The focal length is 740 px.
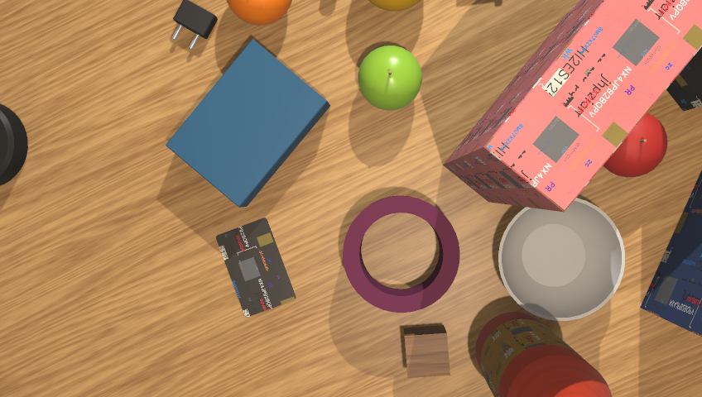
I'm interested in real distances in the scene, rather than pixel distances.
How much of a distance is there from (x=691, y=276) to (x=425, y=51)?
314 millimetres

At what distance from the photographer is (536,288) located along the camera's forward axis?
0.701 m

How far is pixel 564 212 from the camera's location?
0.693 metres

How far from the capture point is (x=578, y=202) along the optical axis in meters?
0.672

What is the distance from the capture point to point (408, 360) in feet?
2.224

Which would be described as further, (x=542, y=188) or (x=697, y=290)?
(x=697, y=290)

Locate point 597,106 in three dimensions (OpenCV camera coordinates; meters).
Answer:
(0.134, -0.050, 0.401)

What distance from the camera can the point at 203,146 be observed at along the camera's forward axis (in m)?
0.684

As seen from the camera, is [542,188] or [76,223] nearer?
[542,188]

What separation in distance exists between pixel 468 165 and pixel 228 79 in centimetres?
26.0

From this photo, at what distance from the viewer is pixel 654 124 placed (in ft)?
2.135

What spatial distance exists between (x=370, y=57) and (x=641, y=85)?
1.024ft

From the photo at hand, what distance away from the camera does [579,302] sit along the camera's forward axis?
2.255 ft

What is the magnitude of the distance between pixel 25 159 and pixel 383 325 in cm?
39.0

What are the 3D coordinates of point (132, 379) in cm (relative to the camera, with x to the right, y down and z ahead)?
(-21.7, 18.0, 73.1)

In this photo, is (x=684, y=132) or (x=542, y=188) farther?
(x=684, y=132)

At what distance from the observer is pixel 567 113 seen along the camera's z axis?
40.2 centimetres
